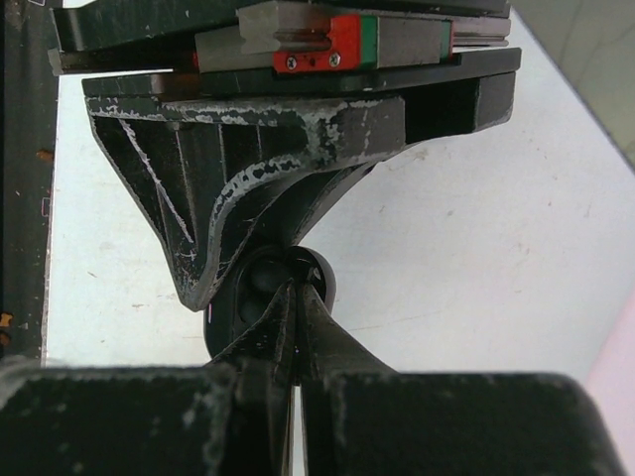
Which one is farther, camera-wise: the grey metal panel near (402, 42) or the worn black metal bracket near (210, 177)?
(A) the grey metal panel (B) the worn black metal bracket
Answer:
(B)
